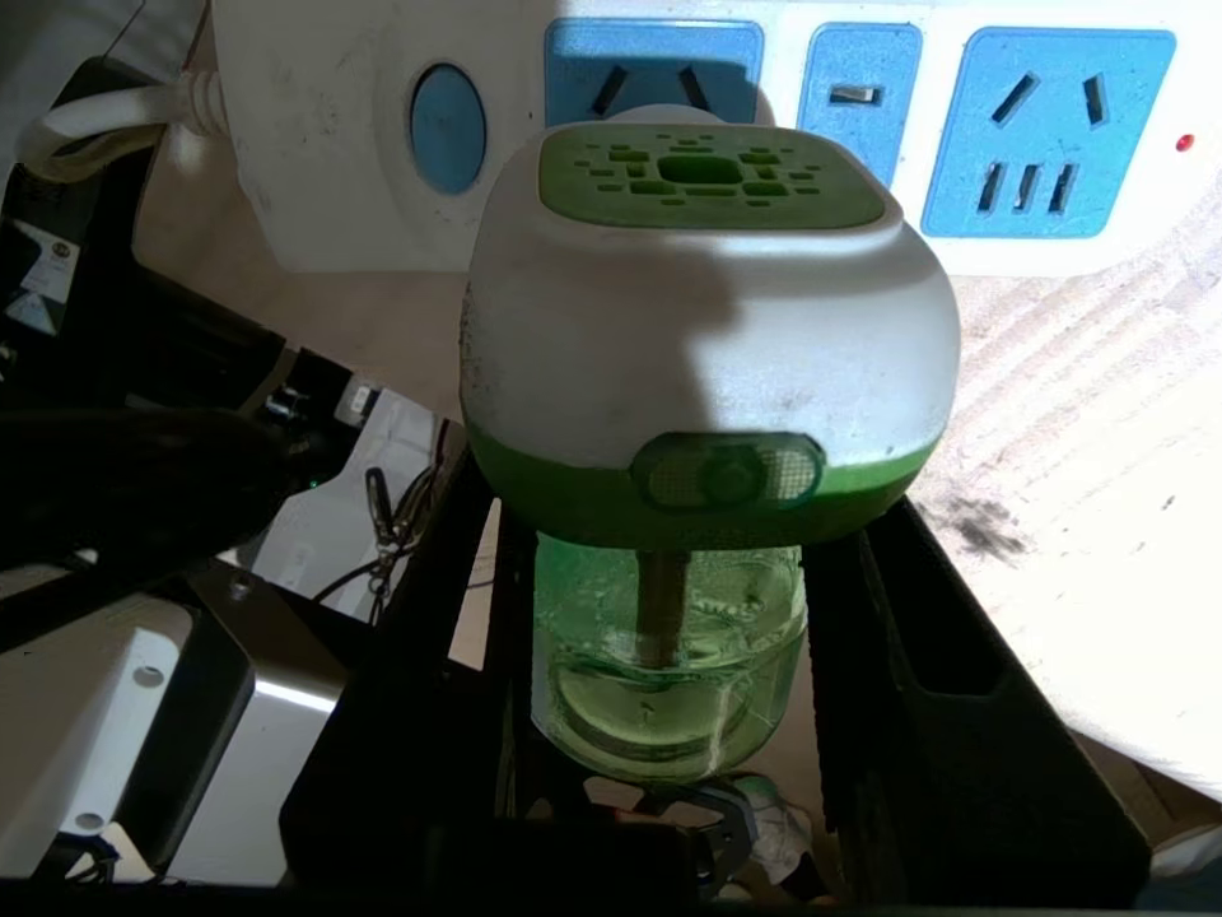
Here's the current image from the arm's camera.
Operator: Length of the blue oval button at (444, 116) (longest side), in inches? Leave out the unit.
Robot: 0.9
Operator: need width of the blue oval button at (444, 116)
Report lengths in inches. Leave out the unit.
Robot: 0.6
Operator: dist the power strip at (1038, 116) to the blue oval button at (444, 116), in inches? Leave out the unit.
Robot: 4.8
